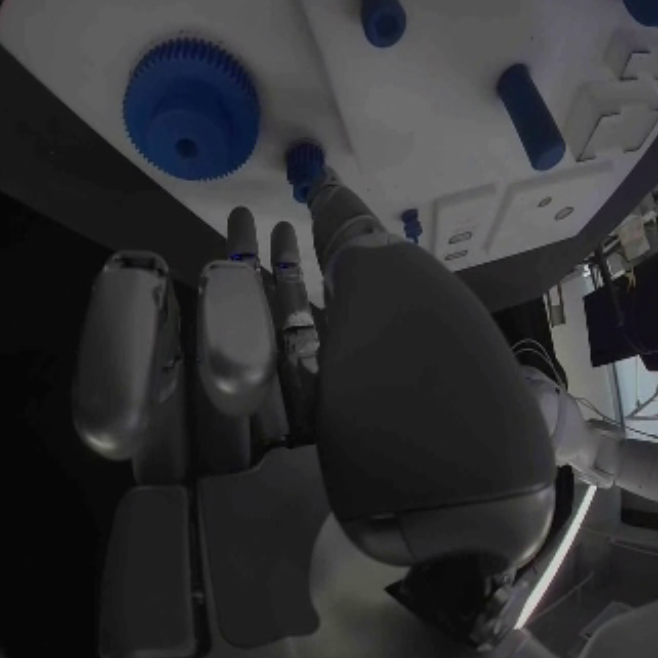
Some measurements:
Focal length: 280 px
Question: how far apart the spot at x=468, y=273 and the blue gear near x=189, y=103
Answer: 37.0 centimetres

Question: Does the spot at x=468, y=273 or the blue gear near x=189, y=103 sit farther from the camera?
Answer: the spot at x=468, y=273

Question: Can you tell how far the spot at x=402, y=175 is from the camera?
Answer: 16.0 centimetres

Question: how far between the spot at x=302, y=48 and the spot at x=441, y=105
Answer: 6.6 centimetres

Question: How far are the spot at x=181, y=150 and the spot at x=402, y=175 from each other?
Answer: 12.9 centimetres

